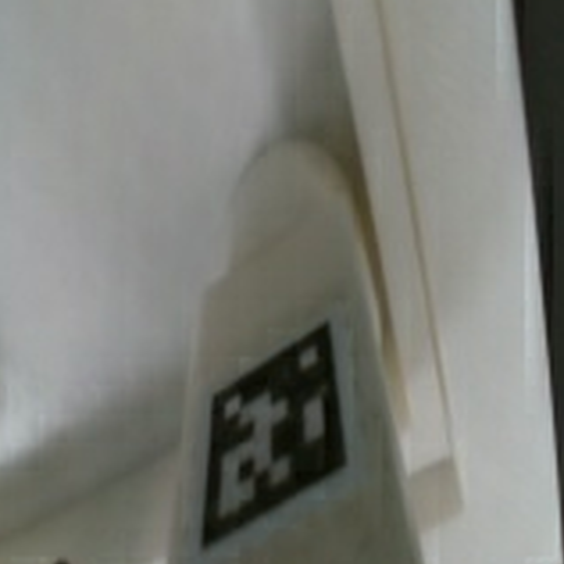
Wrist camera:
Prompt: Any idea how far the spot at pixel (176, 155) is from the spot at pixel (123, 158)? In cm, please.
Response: 1.2 cm

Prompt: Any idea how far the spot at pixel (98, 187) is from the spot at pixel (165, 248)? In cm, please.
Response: 1.7 cm

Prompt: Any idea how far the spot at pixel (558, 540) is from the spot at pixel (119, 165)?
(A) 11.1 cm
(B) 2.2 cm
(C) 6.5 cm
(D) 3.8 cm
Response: (A) 11.1 cm

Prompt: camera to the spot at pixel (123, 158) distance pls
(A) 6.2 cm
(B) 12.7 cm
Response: (B) 12.7 cm

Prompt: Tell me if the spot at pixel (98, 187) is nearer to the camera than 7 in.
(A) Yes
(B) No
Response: (A) Yes

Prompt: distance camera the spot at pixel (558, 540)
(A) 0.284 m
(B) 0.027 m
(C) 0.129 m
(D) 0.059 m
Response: (C) 0.129 m

